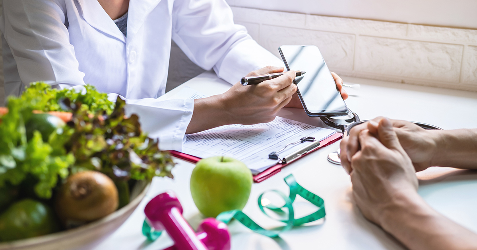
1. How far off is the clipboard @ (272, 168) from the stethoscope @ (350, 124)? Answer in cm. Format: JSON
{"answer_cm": 17.9}
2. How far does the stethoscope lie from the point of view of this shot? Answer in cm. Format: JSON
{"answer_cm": 89.3}
